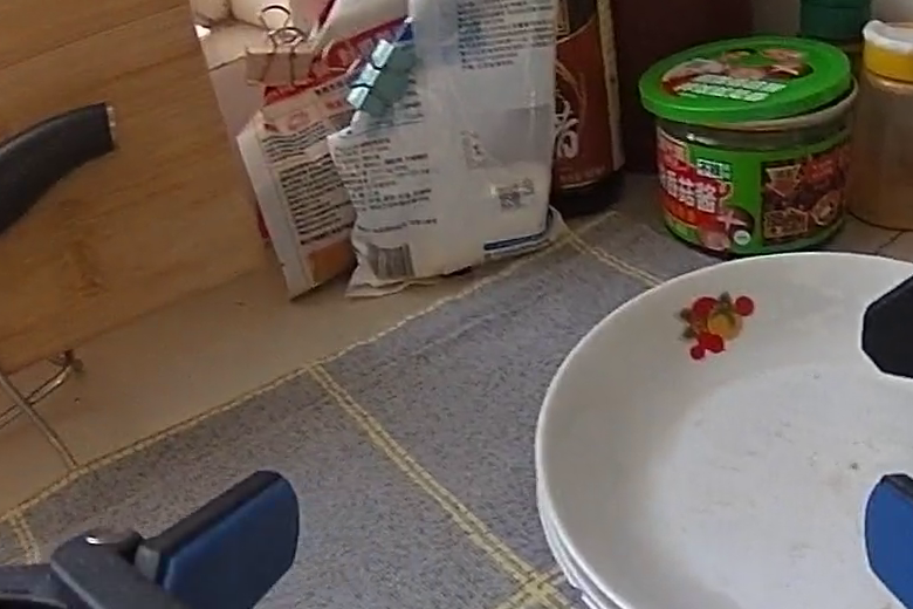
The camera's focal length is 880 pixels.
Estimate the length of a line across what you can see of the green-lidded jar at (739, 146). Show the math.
Actual size ≈ 9.1 cm
Endpoints: (657, 157), (847, 133)
Apparent size = √((847 - 657)² + (157 - 133)²) = 192 px
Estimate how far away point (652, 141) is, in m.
0.475
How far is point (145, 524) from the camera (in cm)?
29.1
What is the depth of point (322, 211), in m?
0.411
